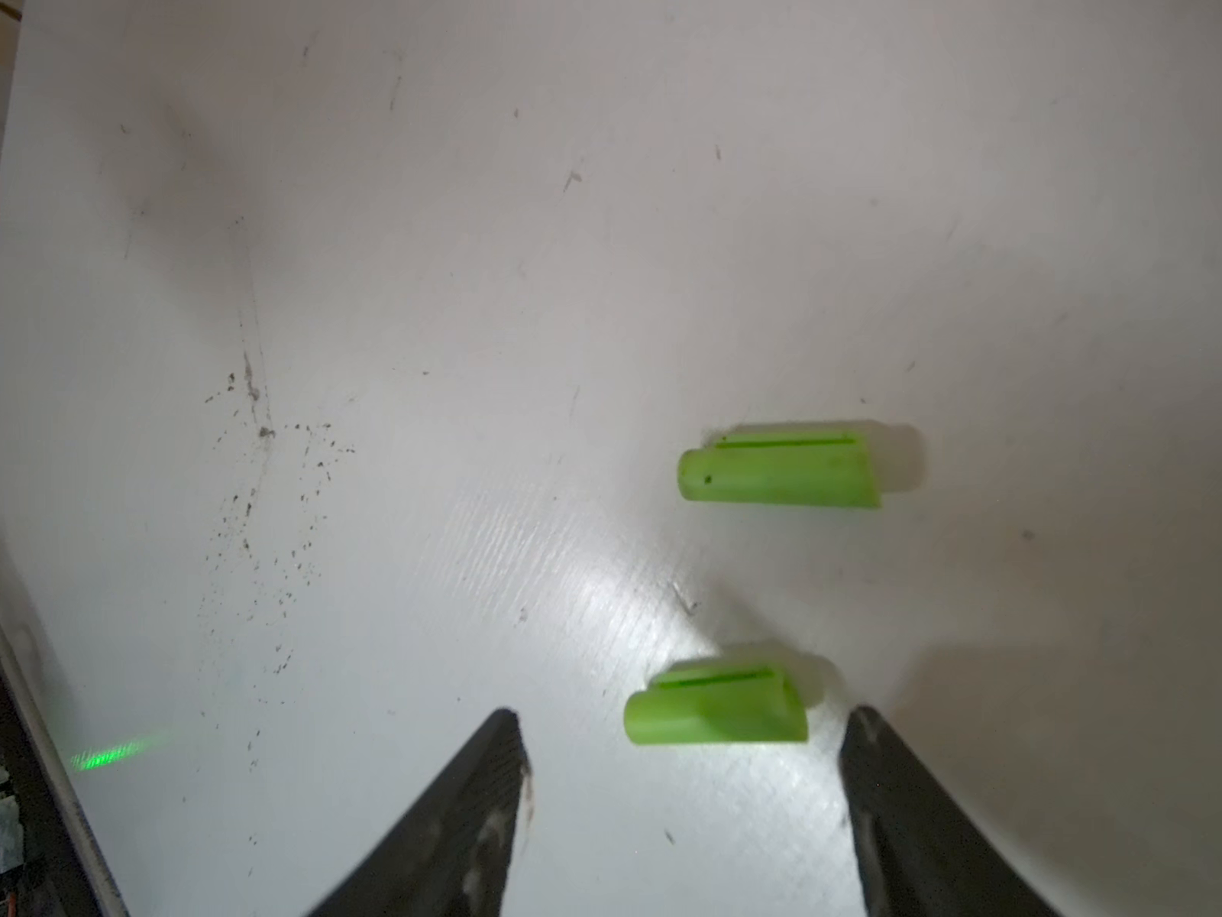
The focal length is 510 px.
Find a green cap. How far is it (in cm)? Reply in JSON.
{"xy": [712, 701], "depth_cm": 10.7}
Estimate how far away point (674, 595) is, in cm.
12.3
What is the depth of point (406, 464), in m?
0.16
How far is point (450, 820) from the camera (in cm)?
6.9
